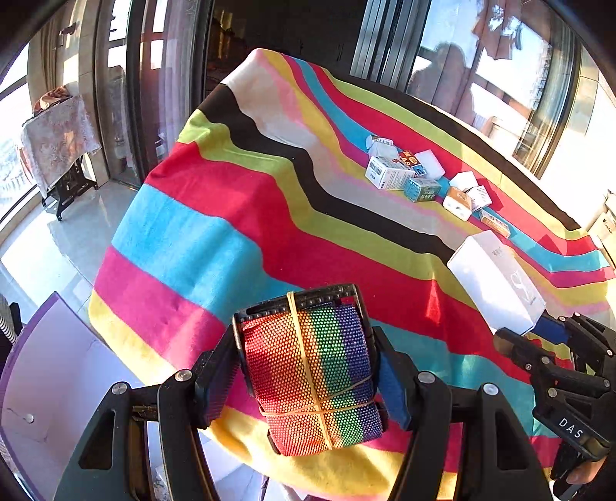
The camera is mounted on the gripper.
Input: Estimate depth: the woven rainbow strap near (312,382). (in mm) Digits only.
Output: 89
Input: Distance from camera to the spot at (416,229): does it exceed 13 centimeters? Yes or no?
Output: Yes
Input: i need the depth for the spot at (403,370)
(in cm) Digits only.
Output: 7.9
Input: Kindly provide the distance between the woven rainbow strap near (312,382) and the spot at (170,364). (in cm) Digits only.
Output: 8.8
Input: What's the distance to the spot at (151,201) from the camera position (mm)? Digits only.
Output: 169
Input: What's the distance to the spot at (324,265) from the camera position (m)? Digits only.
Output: 0.211
